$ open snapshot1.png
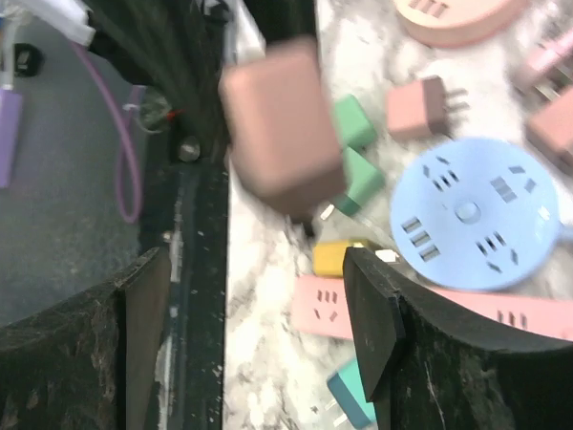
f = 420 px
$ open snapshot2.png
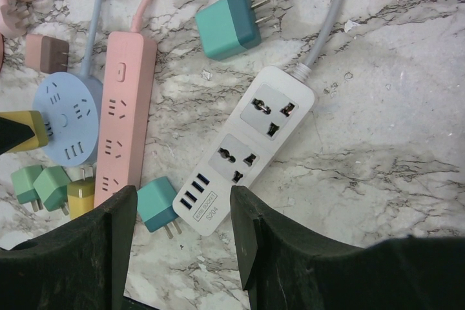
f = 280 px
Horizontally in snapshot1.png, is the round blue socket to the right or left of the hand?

right

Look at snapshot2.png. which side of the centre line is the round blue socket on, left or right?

left

